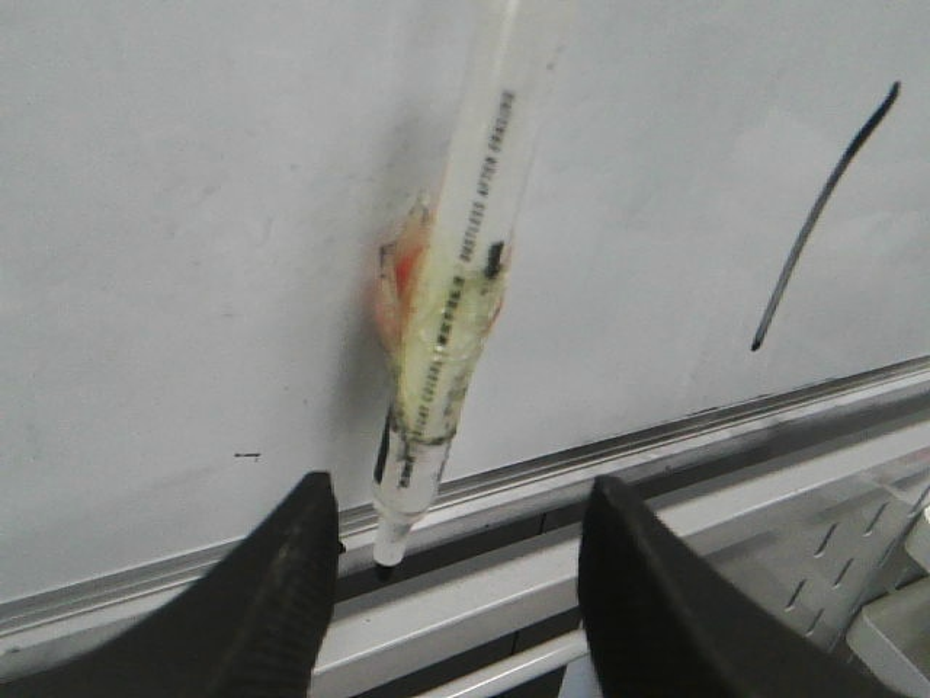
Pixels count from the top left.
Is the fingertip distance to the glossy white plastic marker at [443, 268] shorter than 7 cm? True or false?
true

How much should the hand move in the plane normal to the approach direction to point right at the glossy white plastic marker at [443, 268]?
left by 0.3 cm, then up by 3.6 cm

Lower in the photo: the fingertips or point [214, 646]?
point [214, 646]

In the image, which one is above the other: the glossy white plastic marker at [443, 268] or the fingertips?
the glossy white plastic marker at [443, 268]

